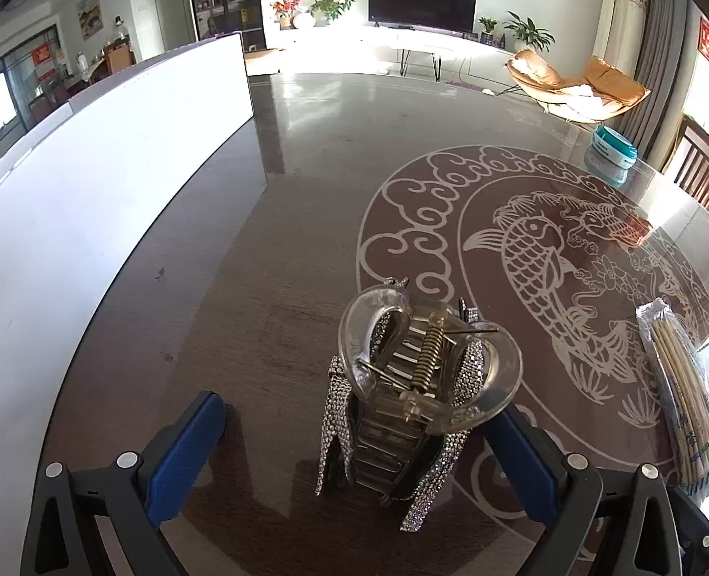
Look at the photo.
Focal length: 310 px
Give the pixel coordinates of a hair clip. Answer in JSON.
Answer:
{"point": [408, 399]}
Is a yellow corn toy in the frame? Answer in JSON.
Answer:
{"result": false}
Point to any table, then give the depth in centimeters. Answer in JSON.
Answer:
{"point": [308, 200], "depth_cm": 19.1}
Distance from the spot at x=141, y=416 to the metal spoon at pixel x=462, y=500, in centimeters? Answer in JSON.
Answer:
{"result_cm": null}
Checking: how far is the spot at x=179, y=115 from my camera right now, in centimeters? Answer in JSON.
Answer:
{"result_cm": 17.1}
